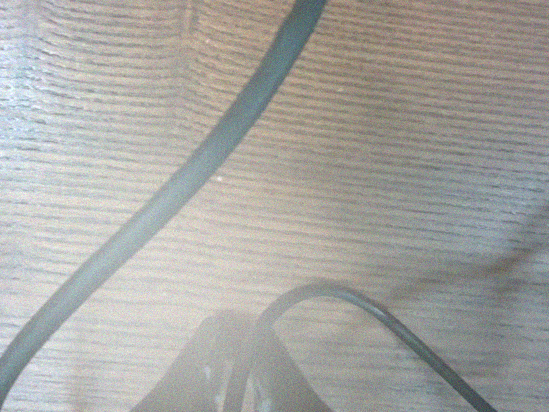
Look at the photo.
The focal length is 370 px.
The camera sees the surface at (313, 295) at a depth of 3.9 inches.
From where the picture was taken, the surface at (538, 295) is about 4.3 inches away.
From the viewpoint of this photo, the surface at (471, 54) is 3.9 inches away.
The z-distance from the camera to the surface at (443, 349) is 4.2 inches.
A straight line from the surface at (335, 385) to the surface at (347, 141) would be 2.6 inches long.
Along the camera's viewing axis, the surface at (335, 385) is 4.1 inches out.
